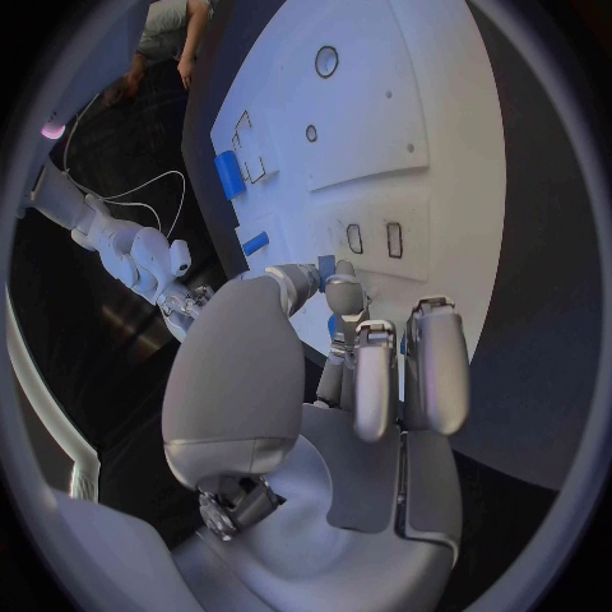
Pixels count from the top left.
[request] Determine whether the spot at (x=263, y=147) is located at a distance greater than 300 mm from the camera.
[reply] no
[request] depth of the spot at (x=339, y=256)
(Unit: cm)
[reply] 17.5 cm
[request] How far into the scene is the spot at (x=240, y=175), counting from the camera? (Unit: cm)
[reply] 23.2 cm
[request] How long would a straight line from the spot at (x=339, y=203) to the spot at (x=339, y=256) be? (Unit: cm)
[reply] 4.5 cm
